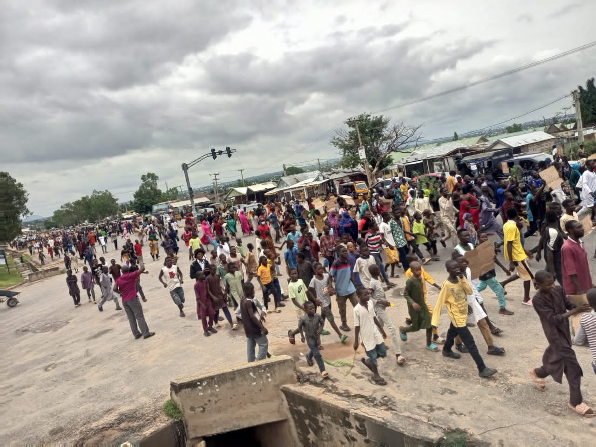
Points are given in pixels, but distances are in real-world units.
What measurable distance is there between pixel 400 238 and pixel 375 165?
29.9 meters

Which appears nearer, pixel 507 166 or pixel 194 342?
pixel 194 342

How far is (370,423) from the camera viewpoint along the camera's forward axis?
4.83 metres

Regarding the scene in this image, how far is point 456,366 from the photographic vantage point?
544cm

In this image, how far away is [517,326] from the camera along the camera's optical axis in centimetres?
612

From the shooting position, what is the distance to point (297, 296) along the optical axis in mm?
6820

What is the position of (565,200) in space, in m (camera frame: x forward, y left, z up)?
(6.55, -4.37, 0.37)

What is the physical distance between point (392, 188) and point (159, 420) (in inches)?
561

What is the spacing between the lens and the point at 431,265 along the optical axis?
33.3 feet

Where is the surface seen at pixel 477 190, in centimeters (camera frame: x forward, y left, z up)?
(1112, -500, 93)

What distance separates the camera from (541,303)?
4.09 m

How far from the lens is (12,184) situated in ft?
145

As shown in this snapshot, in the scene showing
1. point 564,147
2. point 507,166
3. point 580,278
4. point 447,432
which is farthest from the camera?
point 564,147

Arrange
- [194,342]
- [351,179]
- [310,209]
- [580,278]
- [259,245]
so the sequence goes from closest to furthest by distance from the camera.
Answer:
[580,278], [194,342], [259,245], [310,209], [351,179]

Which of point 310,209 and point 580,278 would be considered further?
point 310,209

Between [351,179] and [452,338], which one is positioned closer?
[452,338]

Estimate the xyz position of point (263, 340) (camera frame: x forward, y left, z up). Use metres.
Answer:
(6.38, 0.55, -1.86)

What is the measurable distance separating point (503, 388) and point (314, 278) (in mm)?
3173

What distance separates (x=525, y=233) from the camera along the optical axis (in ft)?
32.7

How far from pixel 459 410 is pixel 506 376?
879 millimetres

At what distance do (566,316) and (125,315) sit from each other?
1121 cm

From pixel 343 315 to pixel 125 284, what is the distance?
473 centimetres

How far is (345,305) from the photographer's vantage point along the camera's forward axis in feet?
23.2
